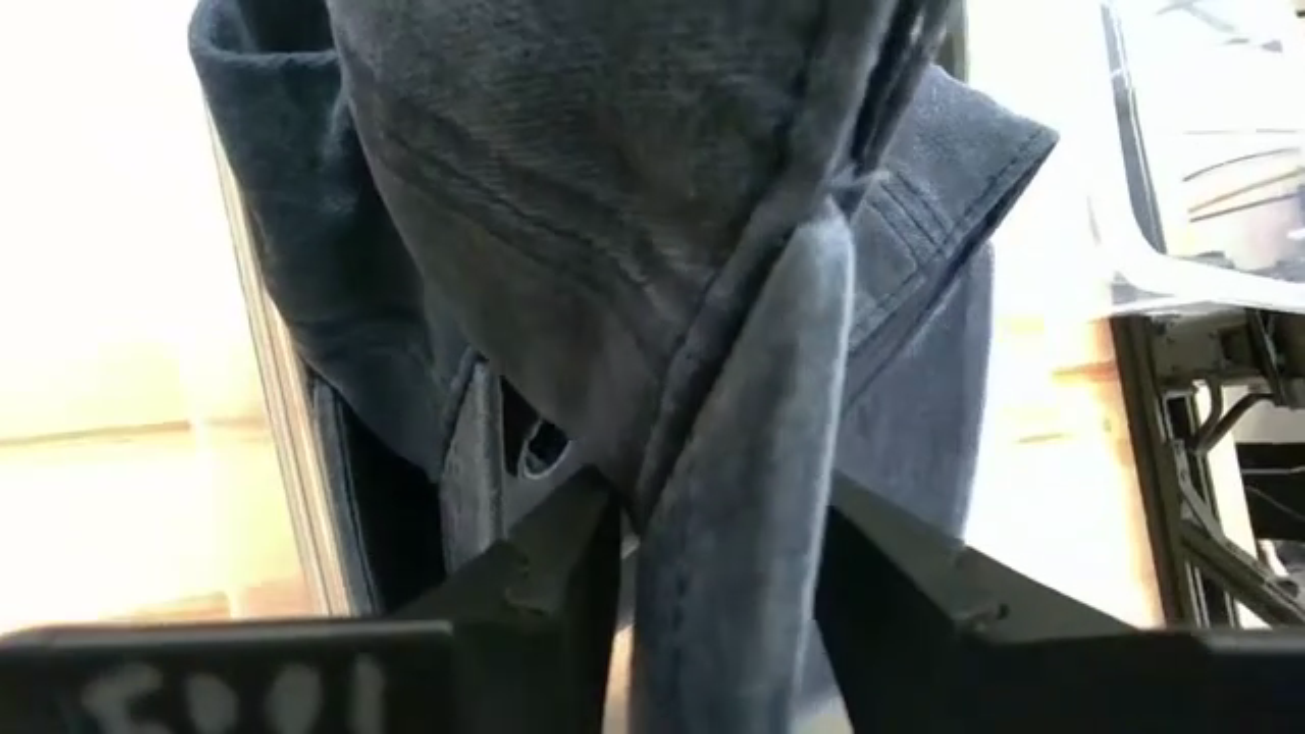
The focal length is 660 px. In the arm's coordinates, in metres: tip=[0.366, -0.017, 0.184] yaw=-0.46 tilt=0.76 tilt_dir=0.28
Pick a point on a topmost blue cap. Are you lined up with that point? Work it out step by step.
Topmost blue cap: at (673, 245)
Where the gripper would land, going straight down: (422, 473)
Error right in the picture ~ -0.026 m (as if seen from straight overhead; perspective puts the point's pixel right of the landing spot)
Error up in the picture ~ 0.031 m
Picture right, in the arm's axes = (cos(yaw), sin(yaw)) = (cos(-0.46), sin(-0.46)) = (0.896, -0.444)
Picture up, in the arm's axes = (-sin(yaw), cos(yaw)) = (0.444, 0.896)
Move = error right * picture right + error up * picture up = -0.026 * (0.896, -0.444) + 0.031 * (0.444, 0.896) = (-0.010, 0.039) m
Goal = tip + move = (0.366, -0.017) + (-0.010, 0.039) = (0.356, 0.022) m
Length of the move = sqrt((-0.010)**2 + 0.039**2) = 0.040 m
Lined up (within 0.02 m)? 0.040 >= 0.02, so no
